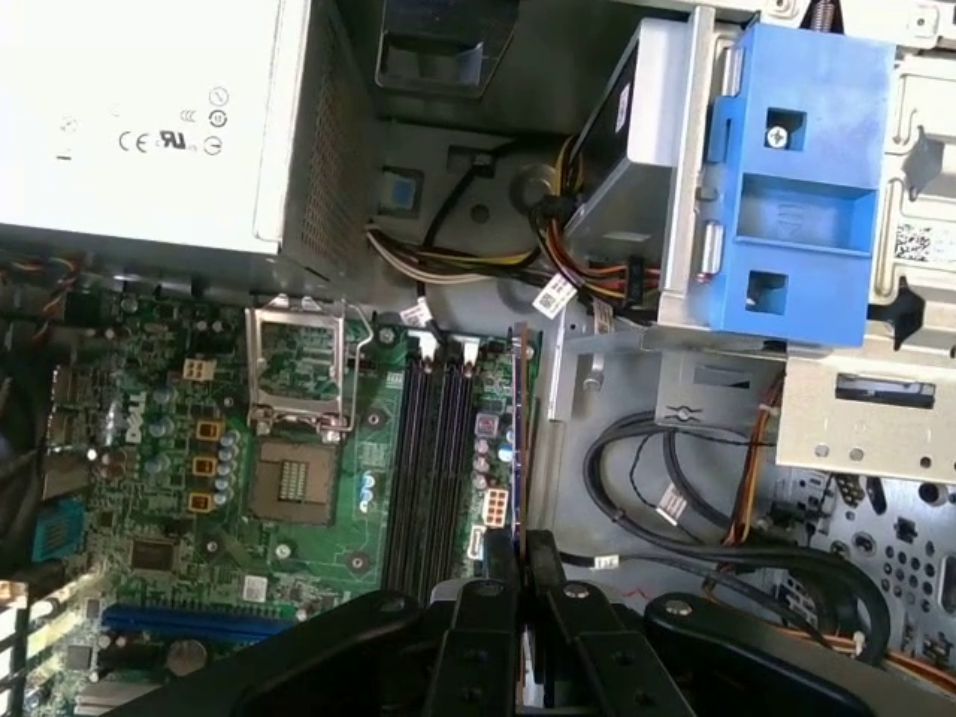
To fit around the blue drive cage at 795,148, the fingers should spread 4.1 centimetres.
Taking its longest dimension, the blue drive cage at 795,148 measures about 8.1 centimetres.
